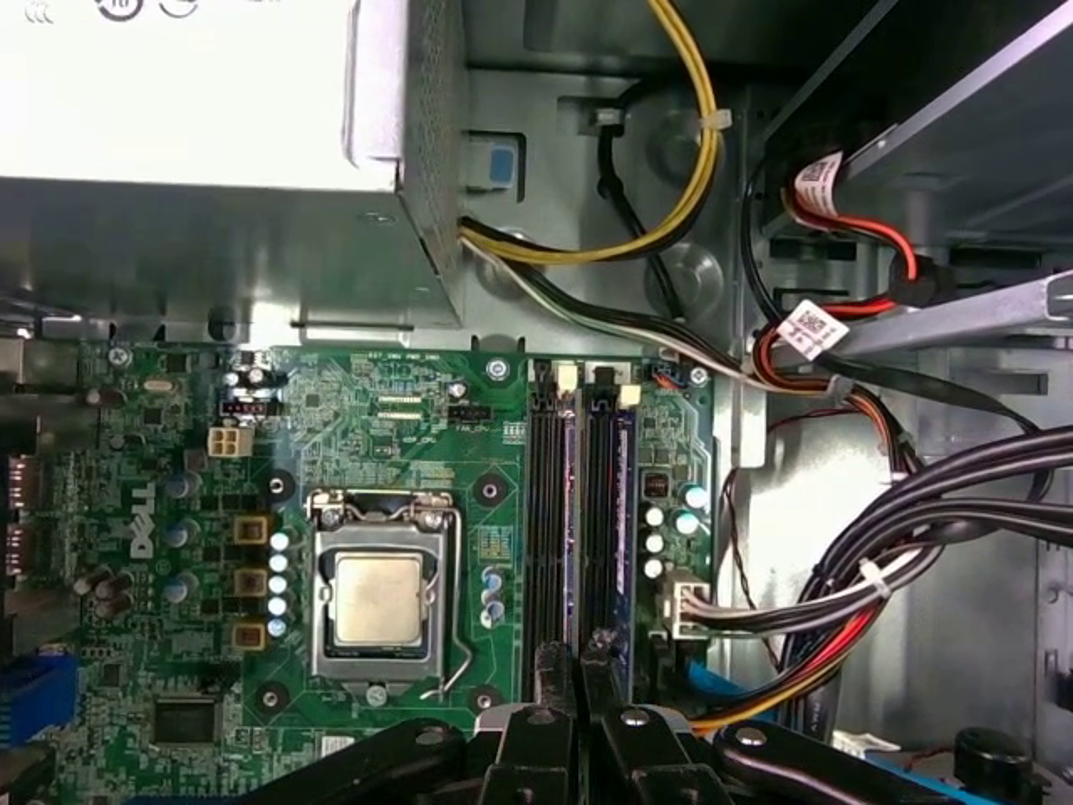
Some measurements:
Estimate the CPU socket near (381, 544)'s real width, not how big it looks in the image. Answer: Approx. 0.048 meters
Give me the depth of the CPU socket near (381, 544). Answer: Approx. 0.230 meters
